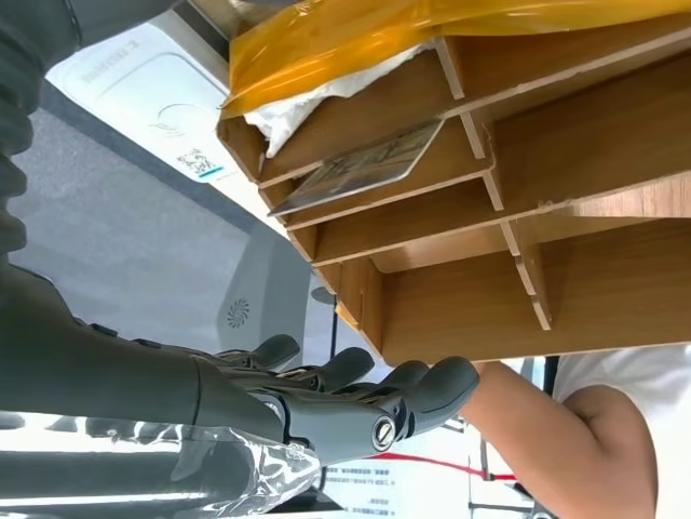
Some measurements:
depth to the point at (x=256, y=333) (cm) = 139.9
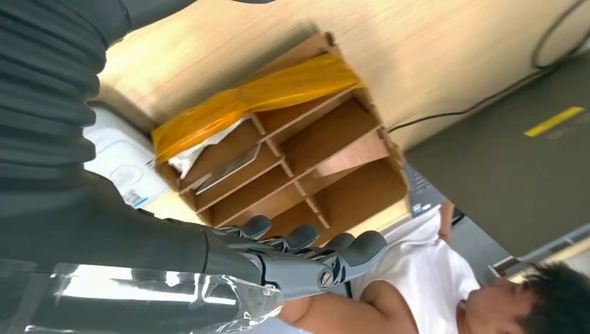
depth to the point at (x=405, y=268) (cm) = 69.3
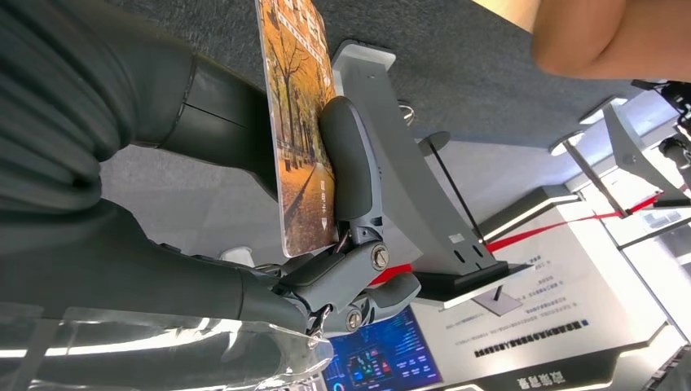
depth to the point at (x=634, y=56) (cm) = 48.6
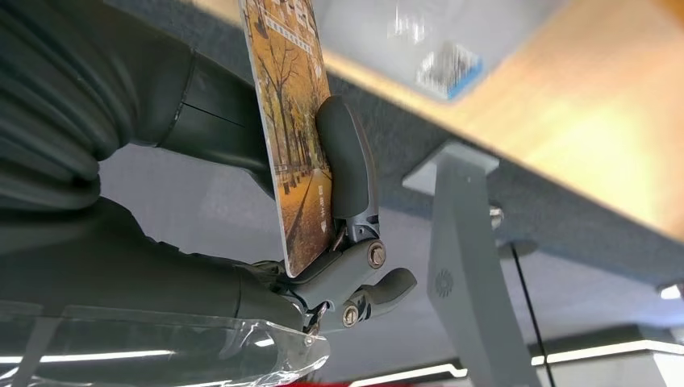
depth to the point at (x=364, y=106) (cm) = 126.2
